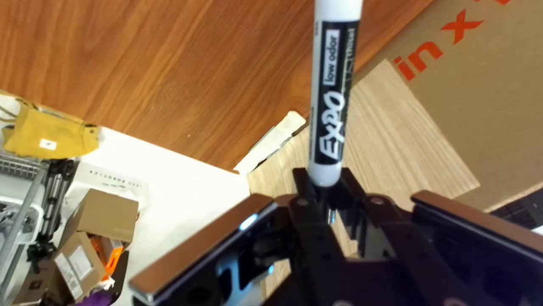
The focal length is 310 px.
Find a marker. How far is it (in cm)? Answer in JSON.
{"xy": [338, 13], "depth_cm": 11.1}
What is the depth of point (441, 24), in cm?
25.3
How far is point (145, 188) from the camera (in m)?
1.48
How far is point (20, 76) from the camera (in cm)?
26.5
